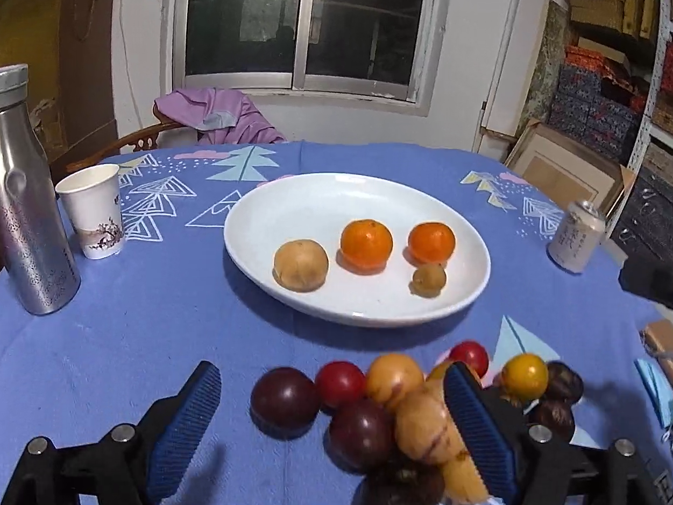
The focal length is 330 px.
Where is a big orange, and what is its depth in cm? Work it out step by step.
Location: (367, 242)
Endpoints: (342, 233), (389, 256)
Size in the image = sqrt((389 - 342)**2 + (256 - 233)**2) = 52 px
Real size ~ 4.6 cm
Distance from the camera = focal length * real size / size in the image = 330 * 4.6 / 52 = 29.2 cm
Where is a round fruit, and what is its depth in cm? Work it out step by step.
Location: (283, 402)
Endpoints: (253, 387), (315, 418)
Size in the image = sqrt((315 - 253)**2 + (418 - 387)**2) = 69 px
Real size ~ 3.9 cm
Distance from the camera = focal length * real size / size in the image = 330 * 3.9 / 69 = 18.7 cm
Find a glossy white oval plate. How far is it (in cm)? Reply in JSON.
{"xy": [313, 205], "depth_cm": 38.6}
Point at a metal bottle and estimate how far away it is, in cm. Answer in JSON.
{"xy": [56, 281], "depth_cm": 22.0}
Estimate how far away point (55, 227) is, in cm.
21.0
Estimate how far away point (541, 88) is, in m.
1.223
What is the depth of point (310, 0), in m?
1.026
